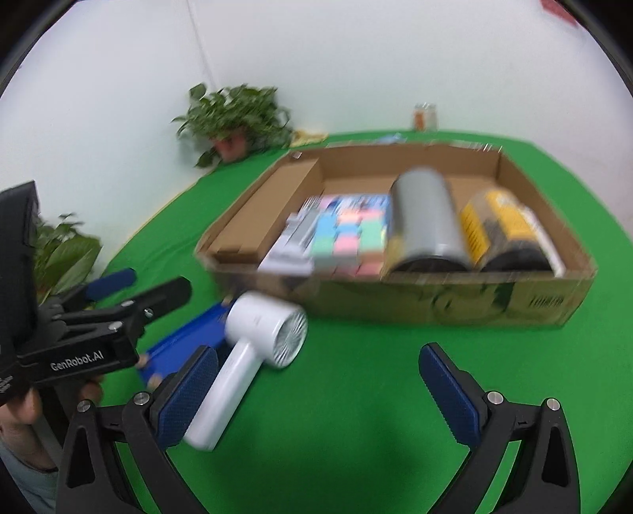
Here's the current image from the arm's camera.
What depth would a depth sensor at the camera report for the yellow-labelled jar at <506, 229>, in centimetres? A rough figure will do. Tell me briefly.
Looks like 17 cm.
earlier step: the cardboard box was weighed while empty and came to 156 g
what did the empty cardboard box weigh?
156 g
Where along the depth axis is the pastel puzzle cube at <348, 241>, counting from the camera, in centimetres? A rough figure will do. Tell me briefly.
Looks like 19 cm.
For the log: distance between the spot at <186, 344> and the pastel puzzle cube at <348, 241>, in centimetres? A rough figure will do. Tell me briefly.
approx 19 cm
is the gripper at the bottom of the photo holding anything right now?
no, its jaws are open and it isn't holding anything.
what is distance between the silver can at <425, 222> and the cardboard box at <455, 305>
Answer in centimetres. A rough figure will do. Tell me briefly.
8 cm or so.
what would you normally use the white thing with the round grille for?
it's a hair dryer, used for drying hair.
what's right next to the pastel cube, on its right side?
a grey cylinder
